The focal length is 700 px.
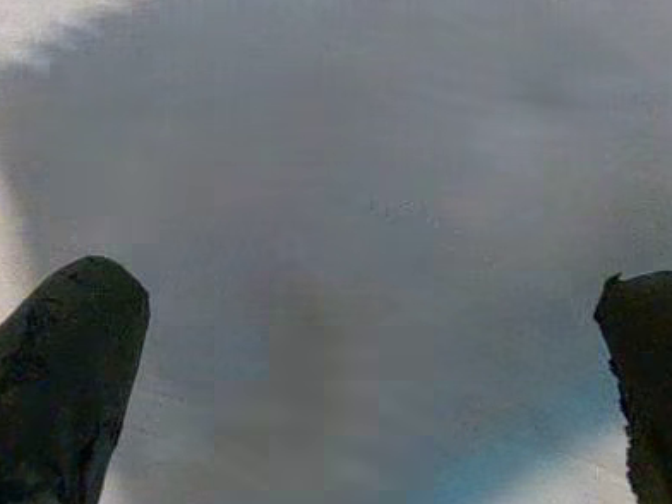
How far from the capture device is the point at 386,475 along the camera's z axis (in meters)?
0.171

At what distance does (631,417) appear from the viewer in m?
0.094

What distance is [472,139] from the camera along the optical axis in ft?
0.592

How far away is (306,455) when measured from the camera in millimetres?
164

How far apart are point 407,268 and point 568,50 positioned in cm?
8.5

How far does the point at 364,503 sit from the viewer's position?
0.170m

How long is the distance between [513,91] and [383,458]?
10.2cm

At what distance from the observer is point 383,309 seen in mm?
167

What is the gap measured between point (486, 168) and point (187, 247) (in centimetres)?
7.8

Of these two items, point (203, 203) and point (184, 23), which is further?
point (184, 23)

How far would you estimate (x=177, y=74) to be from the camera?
0.661 feet

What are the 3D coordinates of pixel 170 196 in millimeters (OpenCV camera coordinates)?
(-43, -14, 179)

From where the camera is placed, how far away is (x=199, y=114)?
0.191 meters

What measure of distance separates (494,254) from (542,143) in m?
0.035

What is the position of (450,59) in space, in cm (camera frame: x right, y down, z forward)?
(3.1, -5.3, 19.4)

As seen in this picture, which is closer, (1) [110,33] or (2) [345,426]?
(2) [345,426]

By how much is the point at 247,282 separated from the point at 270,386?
25mm

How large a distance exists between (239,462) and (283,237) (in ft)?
0.175

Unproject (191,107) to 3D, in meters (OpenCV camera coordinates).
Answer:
(-0.040, -0.040, 0.193)

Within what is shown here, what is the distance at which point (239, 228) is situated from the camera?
0.561ft
